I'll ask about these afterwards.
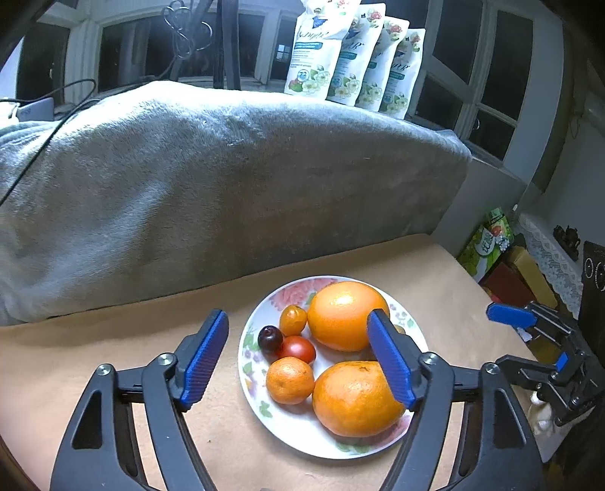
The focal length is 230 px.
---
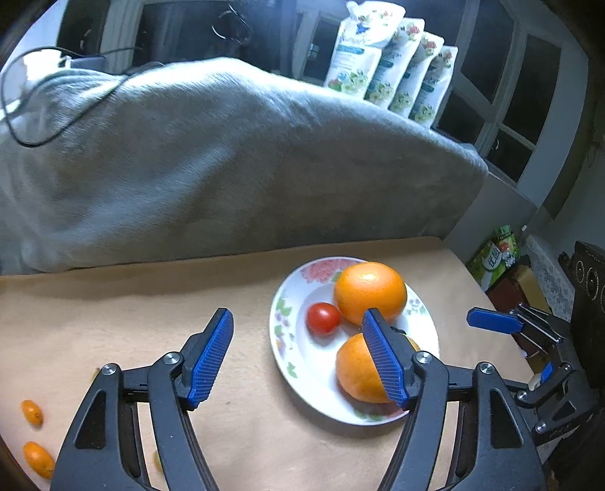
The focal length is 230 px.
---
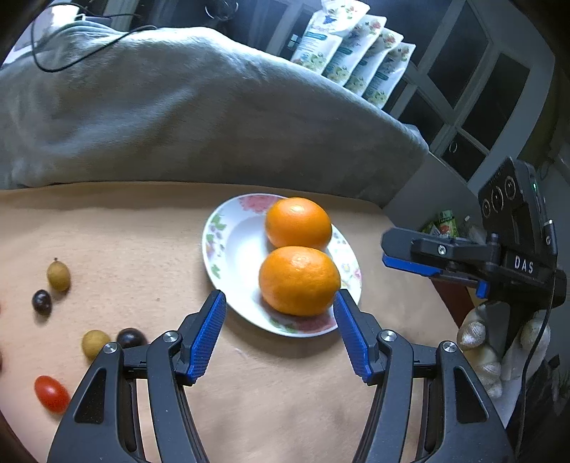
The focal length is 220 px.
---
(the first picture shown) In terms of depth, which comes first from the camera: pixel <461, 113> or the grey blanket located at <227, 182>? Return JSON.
{"answer": "grey blanket located at <227, 182>"}

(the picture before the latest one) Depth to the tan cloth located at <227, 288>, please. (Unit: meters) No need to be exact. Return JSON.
{"answer_m": 0.23}

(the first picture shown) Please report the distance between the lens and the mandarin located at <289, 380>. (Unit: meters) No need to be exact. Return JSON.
{"answer_m": 0.14}

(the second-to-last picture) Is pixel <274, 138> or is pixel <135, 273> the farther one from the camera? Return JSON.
{"answer": "pixel <135, 273>"}

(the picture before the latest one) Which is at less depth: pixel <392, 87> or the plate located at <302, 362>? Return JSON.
{"answer": "plate located at <302, 362>"}

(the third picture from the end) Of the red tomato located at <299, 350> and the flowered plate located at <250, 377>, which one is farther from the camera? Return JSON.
{"answer": "red tomato"}

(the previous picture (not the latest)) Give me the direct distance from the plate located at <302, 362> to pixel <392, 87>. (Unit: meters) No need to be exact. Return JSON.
{"answer_m": 0.46}

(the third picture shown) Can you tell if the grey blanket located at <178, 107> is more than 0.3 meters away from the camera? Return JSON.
{"answer": false}

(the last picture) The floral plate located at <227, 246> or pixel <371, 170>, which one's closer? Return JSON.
{"answer": "floral plate located at <227, 246>"}

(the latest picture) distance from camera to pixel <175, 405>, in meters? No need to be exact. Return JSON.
{"answer_m": 0.04}

